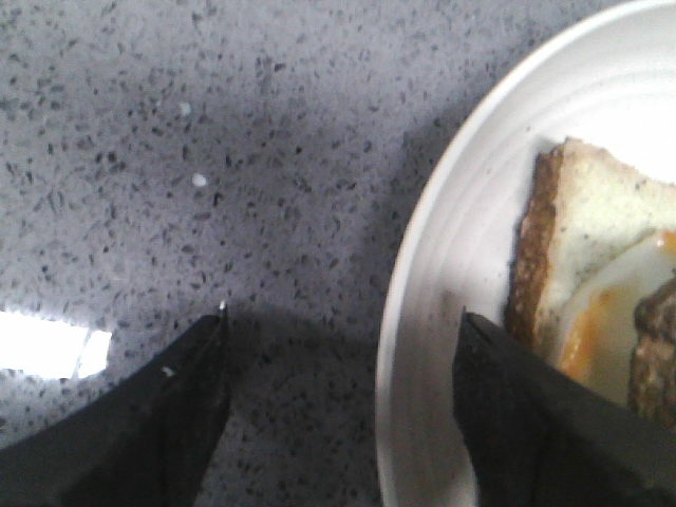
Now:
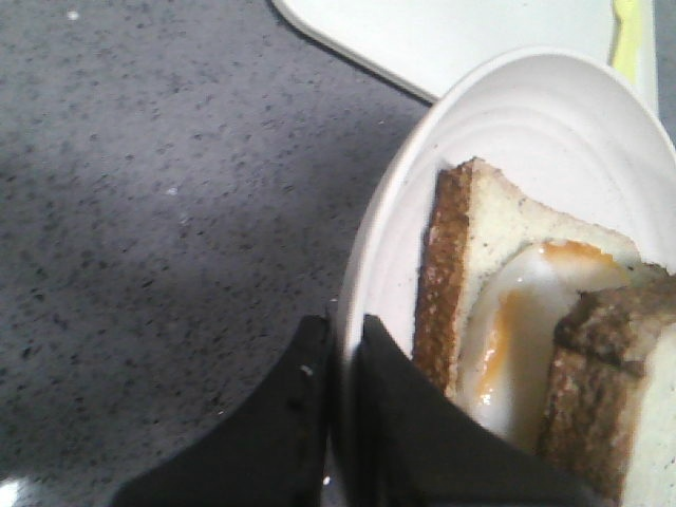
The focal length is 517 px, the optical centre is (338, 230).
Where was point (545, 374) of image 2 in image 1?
moved
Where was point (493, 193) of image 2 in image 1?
moved
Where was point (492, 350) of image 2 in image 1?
moved
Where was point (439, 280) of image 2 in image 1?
moved
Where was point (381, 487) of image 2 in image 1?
on the gripper
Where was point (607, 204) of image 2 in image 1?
out of view
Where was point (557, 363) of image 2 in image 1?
moved
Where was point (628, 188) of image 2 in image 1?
out of view
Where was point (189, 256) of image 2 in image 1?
hidden
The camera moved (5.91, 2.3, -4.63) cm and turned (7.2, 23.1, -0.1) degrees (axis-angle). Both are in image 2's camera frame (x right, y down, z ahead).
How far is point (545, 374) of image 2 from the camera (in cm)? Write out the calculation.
Match in image 1: it moved, so can't triangulate
Depth by eye ≈ 16.1 cm
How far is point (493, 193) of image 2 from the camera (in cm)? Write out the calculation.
Match in image 1: it moved, so can't triangulate
Depth by eye ≈ 16.2 cm
